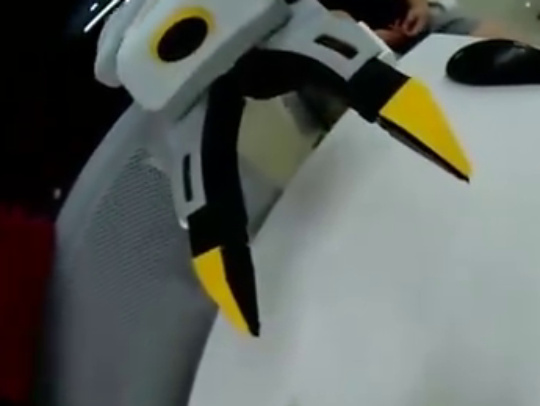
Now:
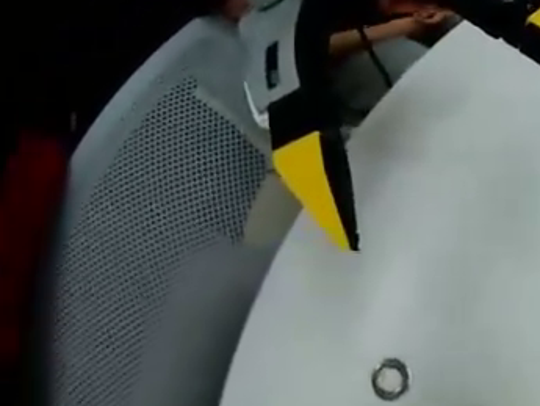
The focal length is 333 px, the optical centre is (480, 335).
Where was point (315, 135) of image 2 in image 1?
[217, 250]
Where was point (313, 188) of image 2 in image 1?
[222, 293]
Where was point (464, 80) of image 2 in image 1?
hidden
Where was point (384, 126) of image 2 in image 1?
[307, 184]
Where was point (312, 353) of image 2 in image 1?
[243, 395]
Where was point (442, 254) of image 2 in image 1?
[333, 323]
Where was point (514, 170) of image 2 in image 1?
[404, 238]
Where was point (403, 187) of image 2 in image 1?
[312, 254]
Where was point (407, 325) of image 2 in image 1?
[305, 381]
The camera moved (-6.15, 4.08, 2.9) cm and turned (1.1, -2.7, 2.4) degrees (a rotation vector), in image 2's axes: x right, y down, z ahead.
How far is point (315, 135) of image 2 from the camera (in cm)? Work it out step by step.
Same point in image 1: (217, 250)
Lens distortion: too large to triangulate
Estimated depth ≈ 9.1 cm
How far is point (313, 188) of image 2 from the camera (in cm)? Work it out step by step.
Same point in image 1: (222, 293)
Lens distortion: too large to triangulate
Estimated depth ≈ 9.8 cm
